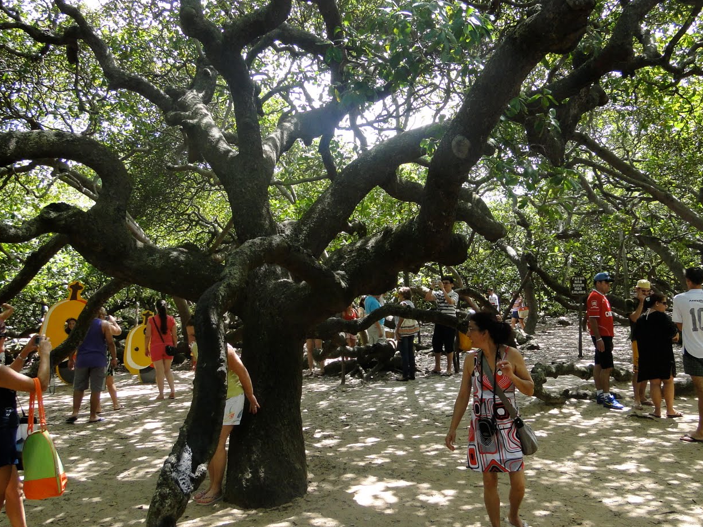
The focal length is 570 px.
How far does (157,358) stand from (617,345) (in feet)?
35.3

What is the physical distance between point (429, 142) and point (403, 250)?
1.00m

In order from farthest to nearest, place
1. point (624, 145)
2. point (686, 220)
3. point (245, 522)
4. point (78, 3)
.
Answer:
1. point (624, 145)
2. point (78, 3)
3. point (686, 220)
4. point (245, 522)

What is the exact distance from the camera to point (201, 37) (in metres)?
5.33

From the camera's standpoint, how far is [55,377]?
38.8ft

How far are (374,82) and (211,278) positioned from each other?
2.21 metres

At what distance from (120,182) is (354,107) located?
239 cm

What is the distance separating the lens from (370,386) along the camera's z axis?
9647 mm

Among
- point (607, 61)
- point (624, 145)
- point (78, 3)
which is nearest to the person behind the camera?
point (607, 61)

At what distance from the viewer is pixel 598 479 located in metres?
4.78

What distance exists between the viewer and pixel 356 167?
5.41m

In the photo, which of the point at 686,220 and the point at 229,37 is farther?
the point at 686,220

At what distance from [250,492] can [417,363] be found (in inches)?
311

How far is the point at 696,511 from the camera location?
4013mm

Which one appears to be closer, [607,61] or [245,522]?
[245,522]

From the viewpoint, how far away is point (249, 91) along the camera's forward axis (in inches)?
219

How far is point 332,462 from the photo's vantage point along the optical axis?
5.58m

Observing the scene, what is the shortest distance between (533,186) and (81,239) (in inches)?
135

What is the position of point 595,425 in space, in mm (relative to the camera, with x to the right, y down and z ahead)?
(2840, 1881, 6470)

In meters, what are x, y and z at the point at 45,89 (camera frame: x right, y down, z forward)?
(-5.19, -2.96, 9.81)

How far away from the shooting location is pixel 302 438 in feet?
16.4

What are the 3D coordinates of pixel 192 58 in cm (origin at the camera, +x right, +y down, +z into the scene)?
(-251, -324, 903)

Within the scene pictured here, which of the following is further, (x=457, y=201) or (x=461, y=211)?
(x=461, y=211)
